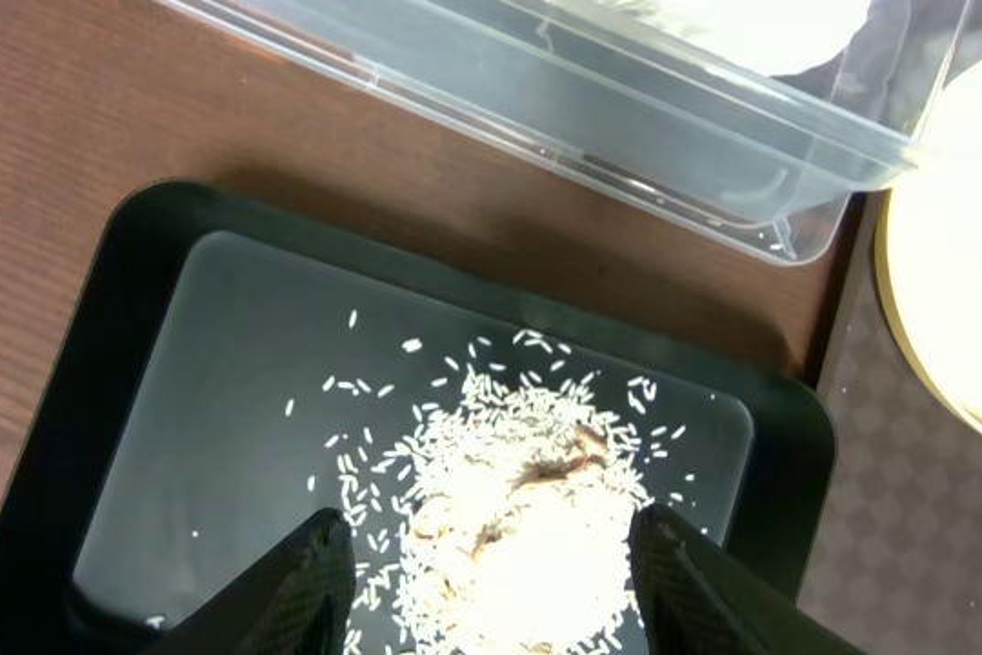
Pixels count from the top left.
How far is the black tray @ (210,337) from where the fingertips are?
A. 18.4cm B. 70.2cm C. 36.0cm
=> A. 18.4cm
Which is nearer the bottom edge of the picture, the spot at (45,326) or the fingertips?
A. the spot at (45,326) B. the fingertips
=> B. the fingertips
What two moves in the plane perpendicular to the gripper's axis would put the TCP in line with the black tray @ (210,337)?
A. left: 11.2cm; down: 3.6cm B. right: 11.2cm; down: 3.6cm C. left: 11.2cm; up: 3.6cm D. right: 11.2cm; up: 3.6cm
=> A. left: 11.2cm; down: 3.6cm
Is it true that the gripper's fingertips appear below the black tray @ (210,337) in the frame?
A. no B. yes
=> B. yes
